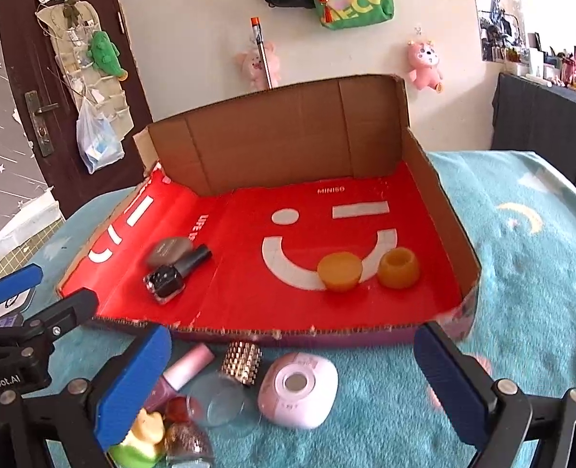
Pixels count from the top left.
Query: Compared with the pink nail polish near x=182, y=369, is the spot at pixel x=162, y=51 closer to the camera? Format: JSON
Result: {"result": false}
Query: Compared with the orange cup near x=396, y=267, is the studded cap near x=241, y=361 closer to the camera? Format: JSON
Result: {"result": true}
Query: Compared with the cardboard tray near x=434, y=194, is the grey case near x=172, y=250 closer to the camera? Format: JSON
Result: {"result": false}
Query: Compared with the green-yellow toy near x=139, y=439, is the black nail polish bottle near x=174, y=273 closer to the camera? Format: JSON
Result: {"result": false}
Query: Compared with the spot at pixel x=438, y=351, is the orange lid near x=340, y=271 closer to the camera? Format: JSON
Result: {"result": false}
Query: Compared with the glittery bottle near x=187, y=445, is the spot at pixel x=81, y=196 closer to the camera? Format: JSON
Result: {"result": false}
